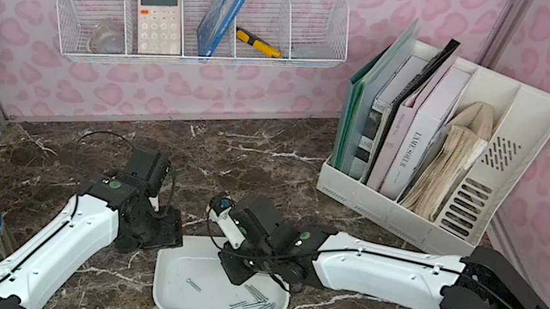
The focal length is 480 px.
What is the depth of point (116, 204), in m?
0.600
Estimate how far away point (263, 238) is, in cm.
69.1
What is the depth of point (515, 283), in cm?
49.0
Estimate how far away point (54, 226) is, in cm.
55.4
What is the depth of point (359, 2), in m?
1.034
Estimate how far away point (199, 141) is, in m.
1.185
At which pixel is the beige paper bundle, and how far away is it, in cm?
(465, 140), 88.2 cm
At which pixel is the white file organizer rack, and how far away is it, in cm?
(484, 160), 105.4 cm
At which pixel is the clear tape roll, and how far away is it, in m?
(103, 42), 0.956 m
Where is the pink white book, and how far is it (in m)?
(430, 104), 0.889 m
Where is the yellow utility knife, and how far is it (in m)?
(243, 36), 1.005 m
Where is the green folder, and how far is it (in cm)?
(364, 87), 84.2 cm
